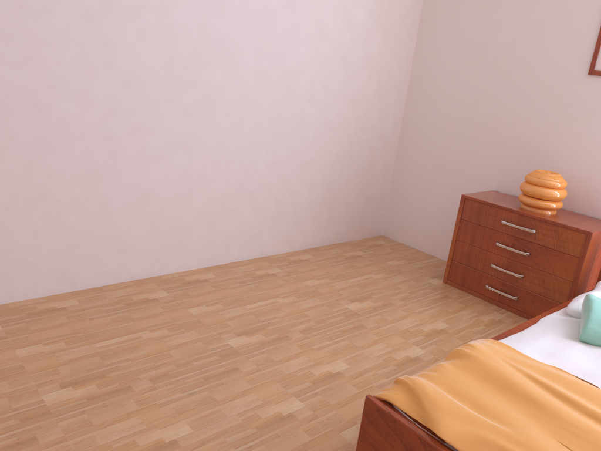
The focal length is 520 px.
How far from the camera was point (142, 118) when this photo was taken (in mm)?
2731

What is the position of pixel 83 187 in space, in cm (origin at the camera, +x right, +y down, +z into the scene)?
(-110, -19, 263)

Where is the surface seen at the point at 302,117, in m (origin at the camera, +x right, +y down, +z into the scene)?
(0.01, -0.72, 3.45)

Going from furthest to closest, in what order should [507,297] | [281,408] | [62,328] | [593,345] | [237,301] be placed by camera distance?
1. [507,297]
2. [237,301]
3. [62,328]
4. [593,345]
5. [281,408]

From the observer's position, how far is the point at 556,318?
242cm

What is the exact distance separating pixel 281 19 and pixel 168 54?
2.56ft

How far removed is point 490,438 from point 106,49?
231 centimetres

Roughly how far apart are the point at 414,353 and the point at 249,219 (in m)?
1.41

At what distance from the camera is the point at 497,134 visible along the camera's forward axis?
357cm

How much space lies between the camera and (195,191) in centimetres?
308

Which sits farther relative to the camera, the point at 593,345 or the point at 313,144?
the point at 313,144

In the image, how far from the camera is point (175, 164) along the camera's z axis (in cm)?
294

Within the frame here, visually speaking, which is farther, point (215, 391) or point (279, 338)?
point (279, 338)

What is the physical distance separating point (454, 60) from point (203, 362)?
2787 mm

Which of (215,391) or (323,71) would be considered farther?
(323,71)

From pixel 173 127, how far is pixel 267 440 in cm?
175

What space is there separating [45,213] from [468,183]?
2.77 m

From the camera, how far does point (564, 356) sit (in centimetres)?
206

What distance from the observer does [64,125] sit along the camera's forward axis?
8.15ft

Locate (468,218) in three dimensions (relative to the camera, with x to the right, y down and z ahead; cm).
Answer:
(108, -5, 335)

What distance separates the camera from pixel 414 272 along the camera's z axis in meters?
3.67

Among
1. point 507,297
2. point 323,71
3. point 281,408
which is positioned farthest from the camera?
point 323,71

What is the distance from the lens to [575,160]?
10.5 ft
